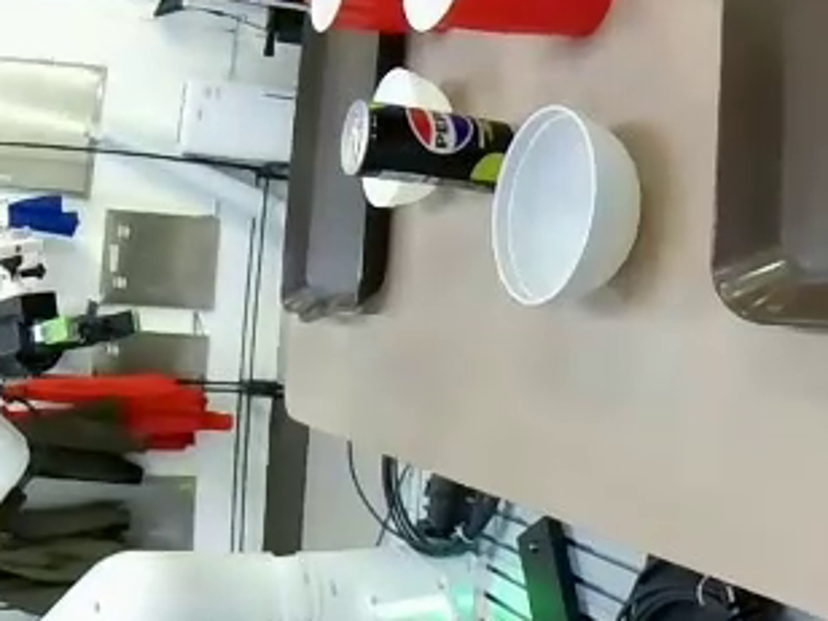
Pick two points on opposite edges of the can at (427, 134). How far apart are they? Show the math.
Actual size ~ 4.5 cm
Endpoints: (422, 177), (431, 111)
Size in the image = sqrt((431 - 422)**2 + (177 - 111)**2) = 67 px
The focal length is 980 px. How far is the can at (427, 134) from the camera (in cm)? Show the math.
Depth = focal length * actual size / size in the image = 980 * 4.5 / 67 = 65.8 cm
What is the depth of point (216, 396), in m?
4.16
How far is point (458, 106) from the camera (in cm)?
75.5
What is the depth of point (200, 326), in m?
4.03
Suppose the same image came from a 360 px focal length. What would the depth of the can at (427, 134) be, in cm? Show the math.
Depth = focal length * actual size / size in the image = 360 * 4.5 / 67 = 24.2 cm
